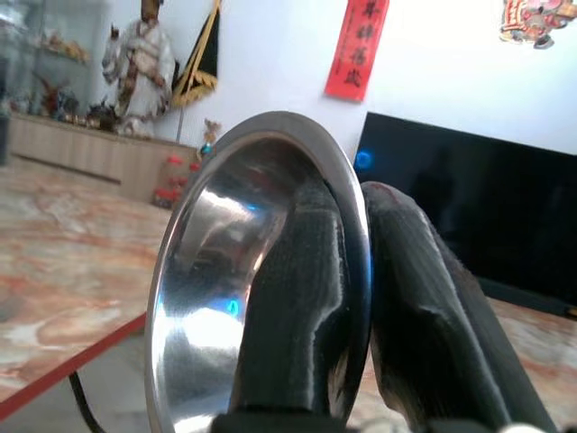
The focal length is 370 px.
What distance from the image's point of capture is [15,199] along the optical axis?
0.75 m

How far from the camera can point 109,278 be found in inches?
18.57

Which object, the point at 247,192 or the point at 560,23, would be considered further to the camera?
the point at 560,23

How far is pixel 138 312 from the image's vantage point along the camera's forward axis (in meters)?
0.40

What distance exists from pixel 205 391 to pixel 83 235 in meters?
0.57

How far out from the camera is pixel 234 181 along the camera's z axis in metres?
0.15

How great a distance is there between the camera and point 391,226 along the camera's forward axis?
6.8 centimetres

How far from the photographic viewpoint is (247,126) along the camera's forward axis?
0.13 metres

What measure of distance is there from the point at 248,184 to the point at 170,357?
7.7cm

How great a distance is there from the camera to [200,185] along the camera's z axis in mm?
155

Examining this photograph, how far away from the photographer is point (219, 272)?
16.2 cm

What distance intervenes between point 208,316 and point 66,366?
0.766 feet

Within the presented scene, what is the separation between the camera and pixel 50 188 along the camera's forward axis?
3.015 ft

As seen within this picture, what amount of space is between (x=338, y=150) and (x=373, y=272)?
1.36 inches

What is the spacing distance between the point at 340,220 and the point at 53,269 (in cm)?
50.0

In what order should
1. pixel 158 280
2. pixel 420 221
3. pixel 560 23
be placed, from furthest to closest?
1. pixel 560 23
2. pixel 158 280
3. pixel 420 221

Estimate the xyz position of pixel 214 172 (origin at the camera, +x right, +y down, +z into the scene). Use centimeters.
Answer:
(-3.0, -1.6, 15.1)

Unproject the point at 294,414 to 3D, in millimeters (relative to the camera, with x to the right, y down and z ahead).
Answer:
(1, 32, 57)

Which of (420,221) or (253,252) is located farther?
(253,252)

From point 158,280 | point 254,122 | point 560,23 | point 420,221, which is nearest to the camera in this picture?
point 420,221

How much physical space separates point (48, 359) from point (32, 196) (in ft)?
2.14

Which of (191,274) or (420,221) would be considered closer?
(420,221)

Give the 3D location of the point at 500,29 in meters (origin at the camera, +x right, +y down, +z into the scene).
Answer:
(0.969, -0.830, 1.631)
